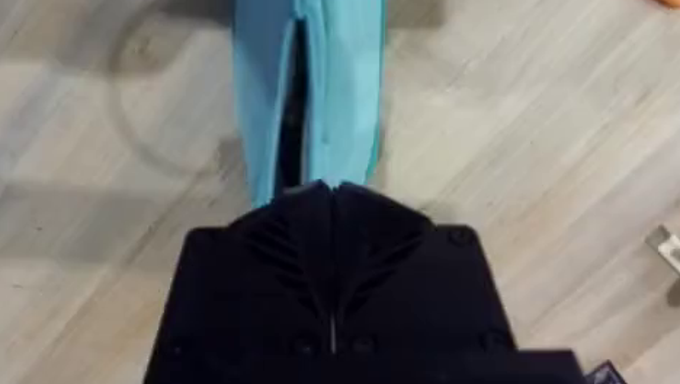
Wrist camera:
nearer the camera? pixel x=385, y=272 or pixel x=67, y=114 Between pixel x=385, y=272 and pixel x=67, y=114, the one closer to the camera is pixel x=385, y=272.
Pixel x=458, y=255 and pixel x=71, y=66: which one is nearer to the camera? Pixel x=458, y=255 and pixel x=71, y=66 differ in depth, and the closer of them is pixel x=458, y=255.
Camera-to-pixel x=544, y=253 range? The picture puts pixel x=544, y=253 at a depth of 399 mm.
Please tell me the depth of pixel x=193, y=216 as seen from the camera. The scene depth at pixel x=193, y=216 is 369 mm.
More than 500 mm between the camera and pixel x=561, y=120? No
Could you work out the distance between pixel x=385, y=272 and pixel x=544, y=253? The real-world distance between pixel x=385, y=272 and pixel x=544, y=253 is approximately 281 mm.
